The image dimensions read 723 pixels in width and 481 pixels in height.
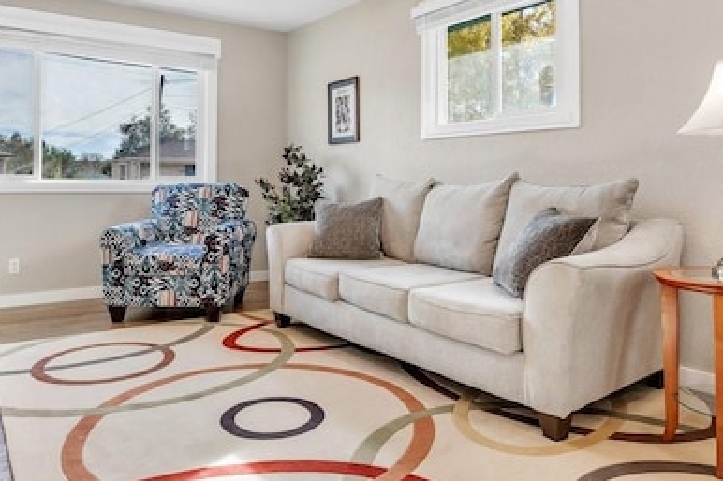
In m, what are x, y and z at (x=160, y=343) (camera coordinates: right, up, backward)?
(-1.14, -0.58, -3.37)

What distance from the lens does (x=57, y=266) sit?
14.9 feet

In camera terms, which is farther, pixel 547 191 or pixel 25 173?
pixel 25 173

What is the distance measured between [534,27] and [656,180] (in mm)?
1181

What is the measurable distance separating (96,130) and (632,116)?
3985mm

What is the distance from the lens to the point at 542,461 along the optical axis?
2016mm

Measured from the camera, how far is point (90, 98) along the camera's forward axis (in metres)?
4.64

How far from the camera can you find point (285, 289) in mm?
3613

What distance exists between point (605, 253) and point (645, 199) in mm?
711

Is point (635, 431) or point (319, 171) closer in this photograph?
point (635, 431)

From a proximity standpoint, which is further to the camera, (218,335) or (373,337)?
(218,335)

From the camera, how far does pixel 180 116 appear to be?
5.08m

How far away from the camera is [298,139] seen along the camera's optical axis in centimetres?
541

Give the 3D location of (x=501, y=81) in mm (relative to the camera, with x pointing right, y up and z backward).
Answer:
(870, 998, -3551)

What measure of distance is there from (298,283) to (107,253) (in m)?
1.35

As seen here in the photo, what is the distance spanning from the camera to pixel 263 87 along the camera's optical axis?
5.40 meters

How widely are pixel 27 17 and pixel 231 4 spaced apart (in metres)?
1.50

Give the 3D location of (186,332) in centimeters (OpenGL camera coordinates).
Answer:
(-107, -55, -361)

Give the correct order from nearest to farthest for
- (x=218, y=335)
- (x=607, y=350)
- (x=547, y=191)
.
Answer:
(x=607, y=350) → (x=547, y=191) → (x=218, y=335)

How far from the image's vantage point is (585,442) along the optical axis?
2.16 meters

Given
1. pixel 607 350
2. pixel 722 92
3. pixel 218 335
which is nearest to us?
pixel 722 92

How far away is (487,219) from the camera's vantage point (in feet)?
9.97

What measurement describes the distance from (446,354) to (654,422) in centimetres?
83
